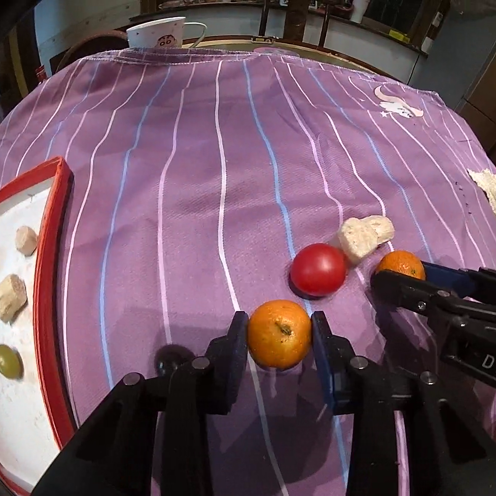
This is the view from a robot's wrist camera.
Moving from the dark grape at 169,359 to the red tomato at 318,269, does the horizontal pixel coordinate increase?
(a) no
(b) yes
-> (b)
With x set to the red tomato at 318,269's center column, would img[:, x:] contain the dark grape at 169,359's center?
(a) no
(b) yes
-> (a)
